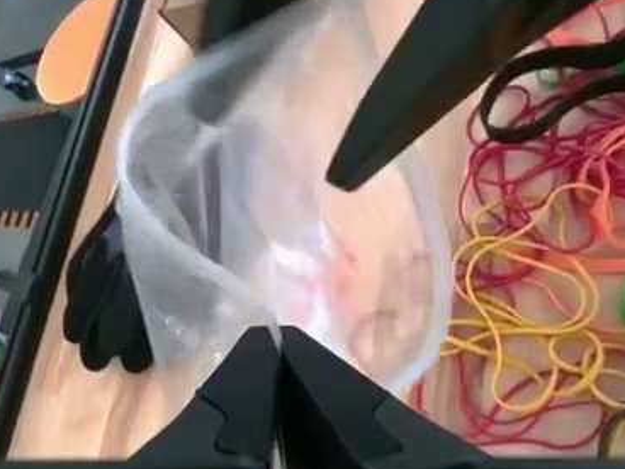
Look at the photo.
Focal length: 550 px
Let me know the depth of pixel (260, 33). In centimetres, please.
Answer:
11.5 cm.
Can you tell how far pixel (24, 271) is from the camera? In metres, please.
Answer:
0.431 m.
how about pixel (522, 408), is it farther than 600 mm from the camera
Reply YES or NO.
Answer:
NO.
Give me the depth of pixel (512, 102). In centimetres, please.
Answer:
33.4 cm.
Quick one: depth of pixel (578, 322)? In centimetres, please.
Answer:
27.5 cm.
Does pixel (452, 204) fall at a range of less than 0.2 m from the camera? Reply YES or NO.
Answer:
NO.
